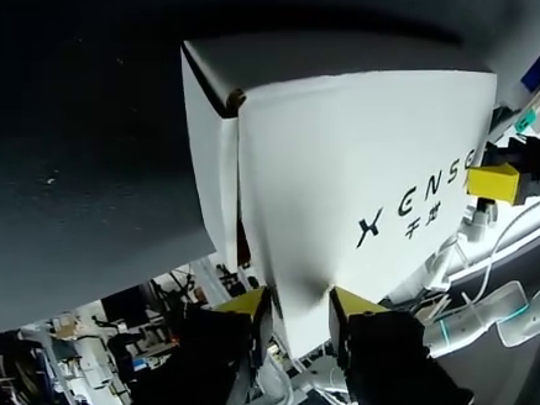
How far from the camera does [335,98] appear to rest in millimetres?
63

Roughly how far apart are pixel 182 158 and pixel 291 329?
9.8cm

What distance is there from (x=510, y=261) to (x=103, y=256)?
5.522 metres

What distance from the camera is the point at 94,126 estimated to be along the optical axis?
77 mm

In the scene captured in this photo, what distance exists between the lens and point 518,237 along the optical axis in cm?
308.9

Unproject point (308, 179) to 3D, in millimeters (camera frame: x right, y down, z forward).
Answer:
(11, -6, 73)

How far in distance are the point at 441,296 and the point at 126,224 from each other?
19.747 feet

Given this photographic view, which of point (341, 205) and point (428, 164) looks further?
point (428, 164)

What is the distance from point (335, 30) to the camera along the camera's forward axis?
3.59 inches

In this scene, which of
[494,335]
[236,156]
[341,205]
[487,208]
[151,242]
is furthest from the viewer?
[494,335]

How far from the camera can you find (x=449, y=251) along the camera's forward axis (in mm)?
1204

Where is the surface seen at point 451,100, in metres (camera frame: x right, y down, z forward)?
(0.083, -0.048, 0.093)

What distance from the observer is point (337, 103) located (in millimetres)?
64

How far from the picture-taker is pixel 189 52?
69mm

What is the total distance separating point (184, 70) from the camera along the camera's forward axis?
7.6cm

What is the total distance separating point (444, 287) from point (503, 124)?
3.309 ft

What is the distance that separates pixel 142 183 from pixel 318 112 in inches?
3.77

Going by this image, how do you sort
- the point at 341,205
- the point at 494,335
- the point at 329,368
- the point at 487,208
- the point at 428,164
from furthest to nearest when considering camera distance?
1. the point at 494,335
2. the point at 487,208
3. the point at 329,368
4. the point at 428,164
5. the point at 341,205

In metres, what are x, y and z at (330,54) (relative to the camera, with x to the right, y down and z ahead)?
(0.017, -0.045, 0.069)

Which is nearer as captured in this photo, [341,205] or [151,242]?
[341,205]

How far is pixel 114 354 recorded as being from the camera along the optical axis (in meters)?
2.660

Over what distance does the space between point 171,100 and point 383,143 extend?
79 mm

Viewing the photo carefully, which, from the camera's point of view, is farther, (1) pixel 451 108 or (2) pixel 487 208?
(2) pixel 487 208
